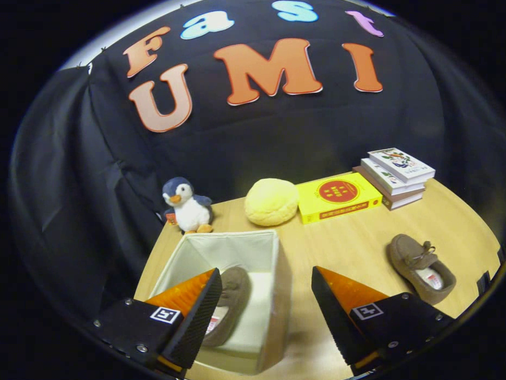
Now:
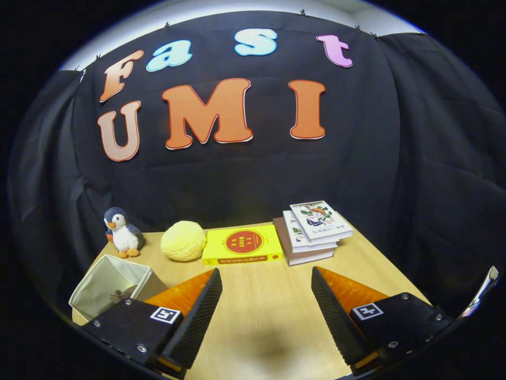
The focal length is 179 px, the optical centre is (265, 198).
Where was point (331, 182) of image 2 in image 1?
[393, 132]
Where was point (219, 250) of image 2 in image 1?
[317, 203]
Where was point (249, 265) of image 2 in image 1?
[352, 215]
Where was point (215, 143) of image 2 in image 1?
[285, 95]
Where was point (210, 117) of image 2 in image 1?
[276, 71]
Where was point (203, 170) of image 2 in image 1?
[274, 124]
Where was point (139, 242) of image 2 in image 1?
[210, 215]
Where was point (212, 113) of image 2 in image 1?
[277, 67]
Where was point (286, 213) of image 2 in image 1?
[366, 160]
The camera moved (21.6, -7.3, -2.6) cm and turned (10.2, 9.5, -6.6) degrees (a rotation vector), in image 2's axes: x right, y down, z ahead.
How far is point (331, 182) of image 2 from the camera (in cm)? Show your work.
Same point in image 1: (393, 132)
Lens distortion: too large to triangulate
Estimated depth ≈ 81.1 cm
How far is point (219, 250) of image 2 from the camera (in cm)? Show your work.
Same point in image 1: (317, 203)
Lens distortion: too large to triangulate
Estimated depth ≈ 54.9 cm
